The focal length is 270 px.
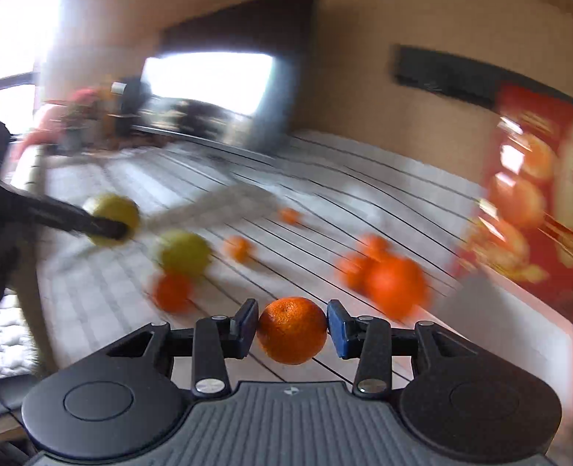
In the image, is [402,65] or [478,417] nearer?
[478,417]

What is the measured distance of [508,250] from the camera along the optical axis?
0.999 feet

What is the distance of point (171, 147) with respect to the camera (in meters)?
0.820

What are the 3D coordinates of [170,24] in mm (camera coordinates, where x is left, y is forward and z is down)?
(449, 764, -809)

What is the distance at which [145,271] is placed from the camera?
0.310m

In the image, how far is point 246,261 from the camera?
365 millimetres

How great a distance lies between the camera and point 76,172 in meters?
0.623

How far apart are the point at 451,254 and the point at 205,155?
66.4cm

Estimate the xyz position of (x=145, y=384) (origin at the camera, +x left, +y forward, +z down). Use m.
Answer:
(0.033, 0.051, 0.035)

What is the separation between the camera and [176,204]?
1.469 ft

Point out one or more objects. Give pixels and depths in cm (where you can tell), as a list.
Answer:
- dark horizontal strip [436, 76]: 38.9 cm
- window [16, 65]

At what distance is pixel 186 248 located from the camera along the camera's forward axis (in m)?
0.281

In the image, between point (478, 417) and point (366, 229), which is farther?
point (366, 229)

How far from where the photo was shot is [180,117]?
0.711 metres

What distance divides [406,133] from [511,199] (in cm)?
24.7

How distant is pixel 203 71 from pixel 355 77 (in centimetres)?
39.9

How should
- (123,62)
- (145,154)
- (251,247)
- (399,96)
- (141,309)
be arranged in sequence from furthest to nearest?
1. (123,62)
2. (145,154)
3. (399,96)
4. (251,247)
5. (141,309)

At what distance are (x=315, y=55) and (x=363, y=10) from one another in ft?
0.538
